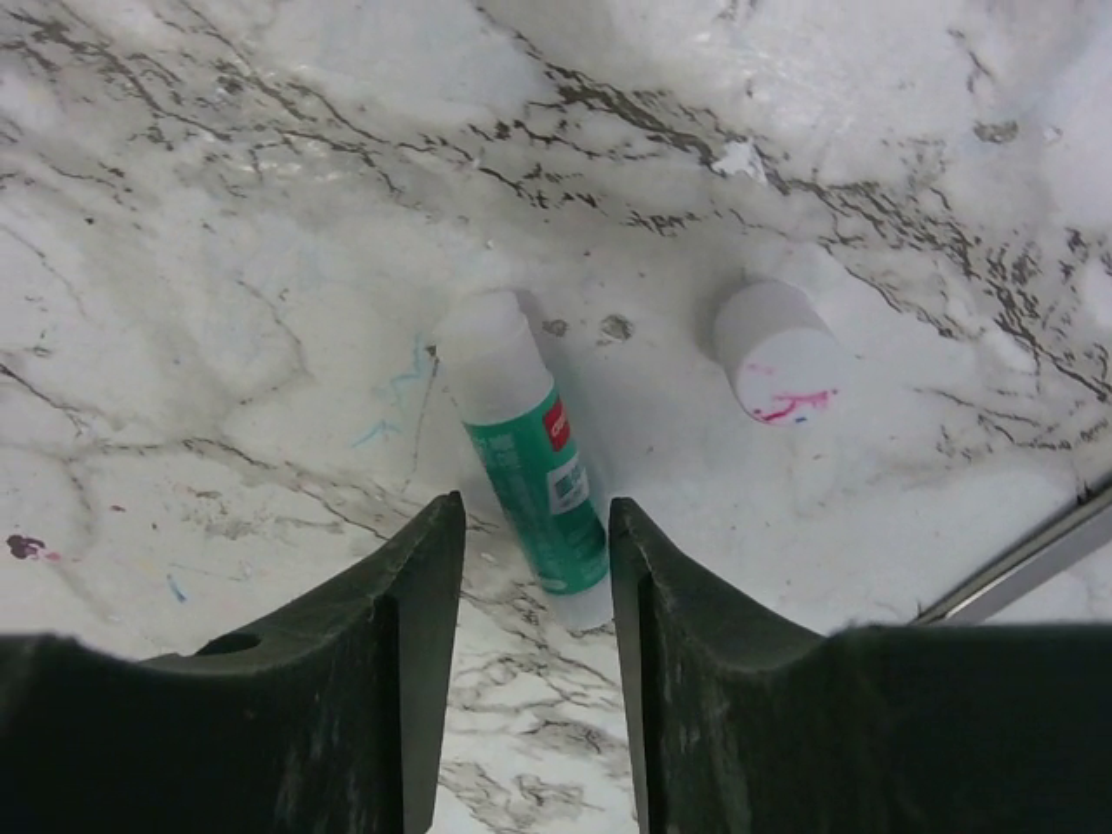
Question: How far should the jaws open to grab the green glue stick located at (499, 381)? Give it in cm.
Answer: 1.8 centimeters

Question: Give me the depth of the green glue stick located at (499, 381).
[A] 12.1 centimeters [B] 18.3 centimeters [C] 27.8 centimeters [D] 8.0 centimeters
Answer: A

